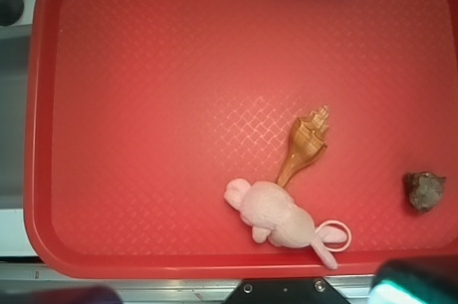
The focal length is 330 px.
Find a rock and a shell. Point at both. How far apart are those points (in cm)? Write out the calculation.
Rock: pixel (425, 190), depth ≈ 26.1 cm
Shell: pixel (306, 145), depth ≈ 26.2 cm
Difference in the image plane ≈ 10.3 cm
Depth difference = 26.2 − 26.1 = 0.1 cm
Total distance = √(difference in the image plane² + depth difference²) = √(10.3² + 0.1²) = 10.3 cm
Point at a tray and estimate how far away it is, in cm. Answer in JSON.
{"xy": [48, 127], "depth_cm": 28.1}
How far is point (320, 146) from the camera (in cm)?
26.4
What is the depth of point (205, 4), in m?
0.293
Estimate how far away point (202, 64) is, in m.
0.290
